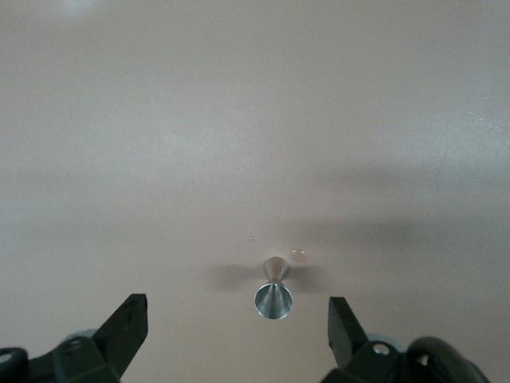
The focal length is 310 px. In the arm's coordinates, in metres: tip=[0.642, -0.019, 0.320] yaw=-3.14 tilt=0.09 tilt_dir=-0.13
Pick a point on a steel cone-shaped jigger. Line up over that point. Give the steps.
Steel cone-shaped jigger: pixel (273, 298)
Where the gripper would land: (270, 217)
Gap right in the image ~ 0.008 m
Gap up in the image ~ -0.090 m
Image right, in the arm's axes = (cos(yaw), sin(yaw)) = (cos(-3.14), sin(-3.14)) = (-1.000, -0.002)
Image up, in the arm's axes = (-sin(yaw), cos(yaw)) = (0.002, -1.000)
Move = gap right * image right + gap up * image up = 0.008 * (-1.000, -0.002) + (-0.090) * (0.002, -1.000) = (-0.008, 0.090) m
New position = tip + move = (0.642, -0.019) + (-0.008, 0.090) = (0.634, 0.071) m
Distance to move = sqrt((-0.008)**2 + 0.090**2) = 0.090 m
Lined up before the move (within 0.02 m)? 0.090 >= 0.02, so no
